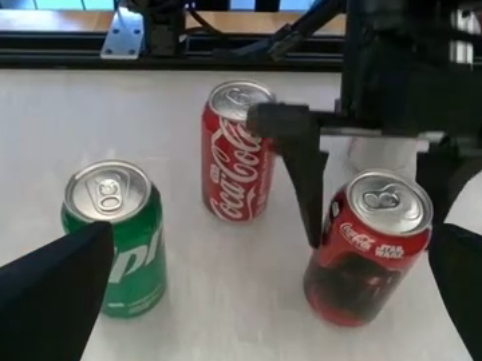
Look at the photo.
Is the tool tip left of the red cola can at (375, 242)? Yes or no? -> Yes
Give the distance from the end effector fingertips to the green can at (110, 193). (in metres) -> 0.176
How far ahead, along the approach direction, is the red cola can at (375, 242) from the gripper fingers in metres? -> 0.132
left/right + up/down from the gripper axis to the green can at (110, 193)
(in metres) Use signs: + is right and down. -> (-0.077, 0.050)
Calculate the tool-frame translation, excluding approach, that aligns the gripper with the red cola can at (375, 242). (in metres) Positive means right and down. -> (0.084, 0.075)
